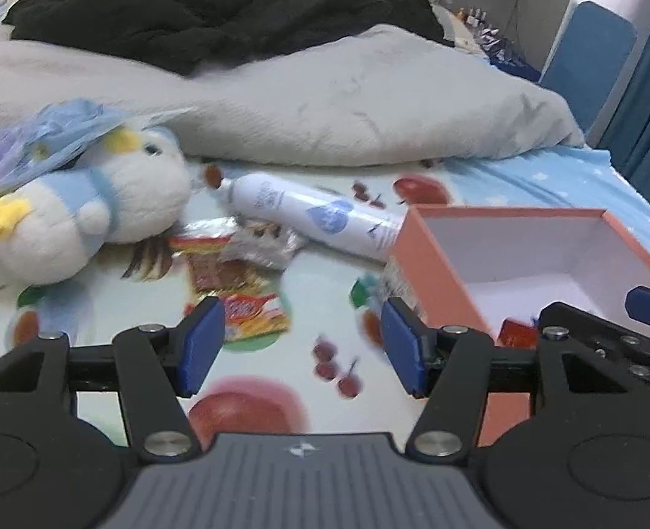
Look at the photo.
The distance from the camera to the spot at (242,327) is 41.7 cm.
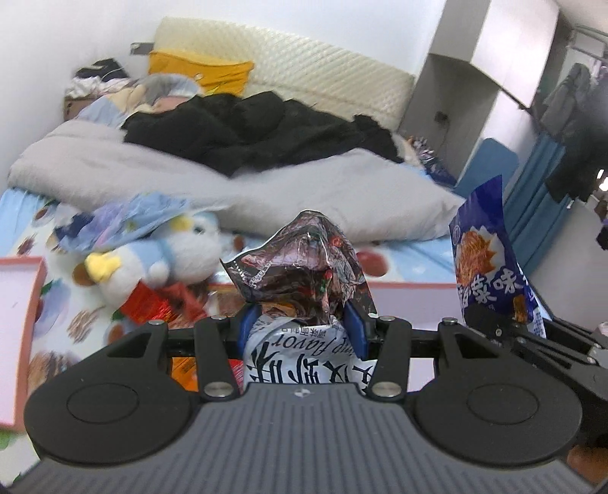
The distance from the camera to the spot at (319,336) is 12.2 cm.
